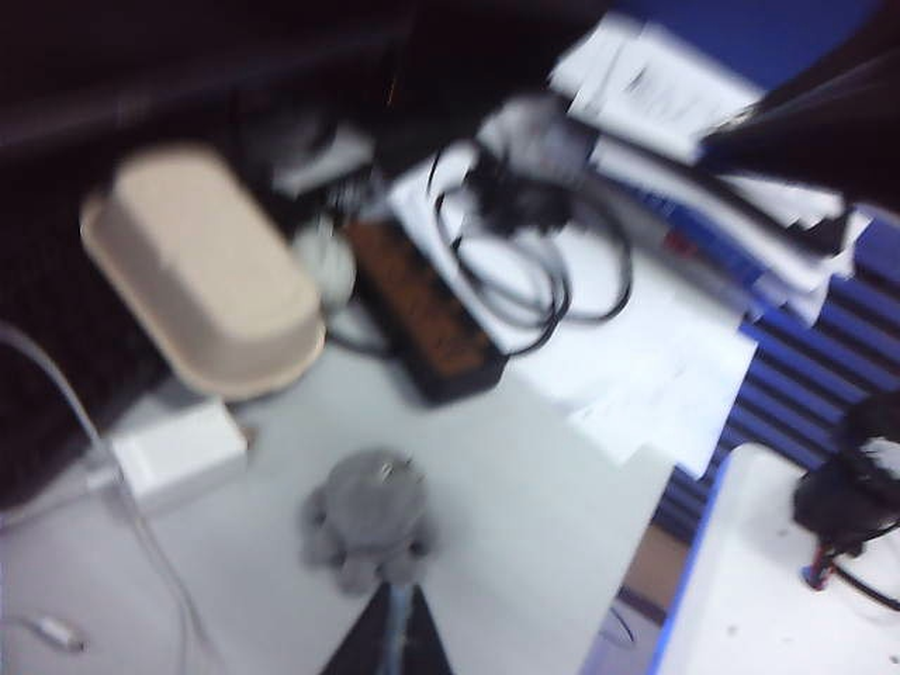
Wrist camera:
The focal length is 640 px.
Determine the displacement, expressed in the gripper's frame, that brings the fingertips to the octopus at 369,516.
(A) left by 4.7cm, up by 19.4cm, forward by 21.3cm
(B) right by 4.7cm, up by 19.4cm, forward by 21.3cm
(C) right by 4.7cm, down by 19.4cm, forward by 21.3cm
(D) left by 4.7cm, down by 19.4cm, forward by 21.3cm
D

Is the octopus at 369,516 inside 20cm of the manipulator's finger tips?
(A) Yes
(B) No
B

